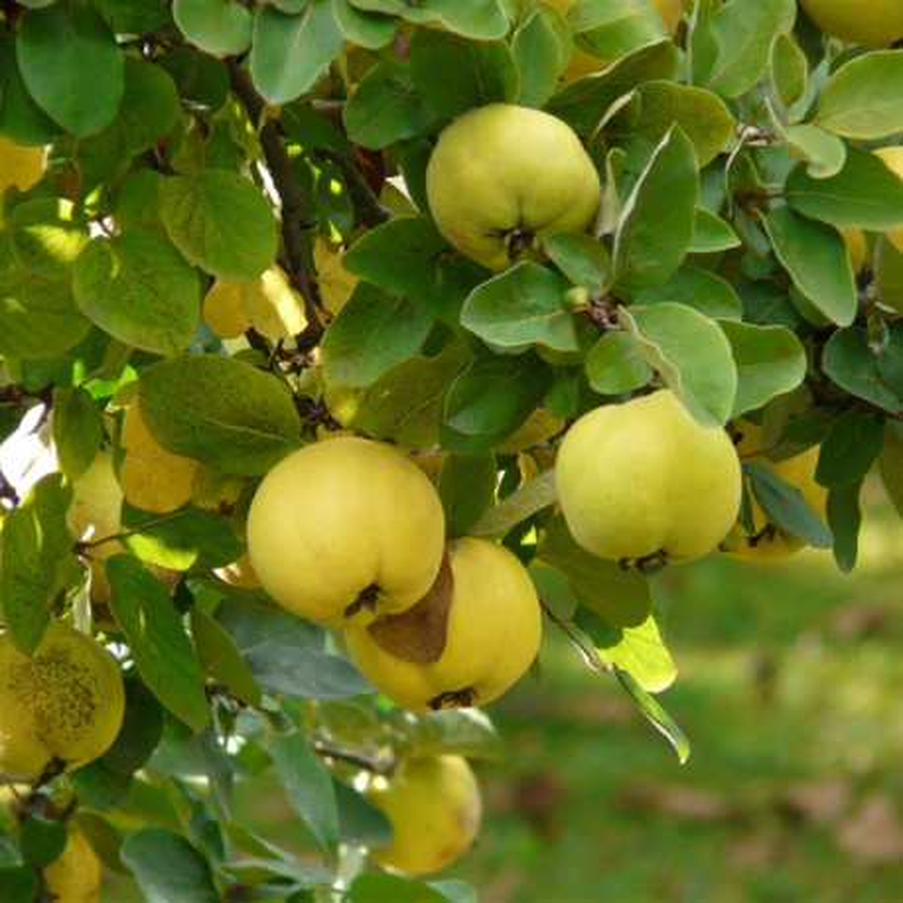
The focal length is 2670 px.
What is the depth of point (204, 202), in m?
1.062
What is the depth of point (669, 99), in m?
1.046
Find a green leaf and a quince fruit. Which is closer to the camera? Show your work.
Green leaf: pixel (156, 639), depth ≈ 112.7 cm
Quince fruit: pixel (346, 531), depth ≈ 101.1 cm
Compare the depths: 101.1 < 112.7
Closer to the camera: quince fruit
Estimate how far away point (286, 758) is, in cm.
138.8
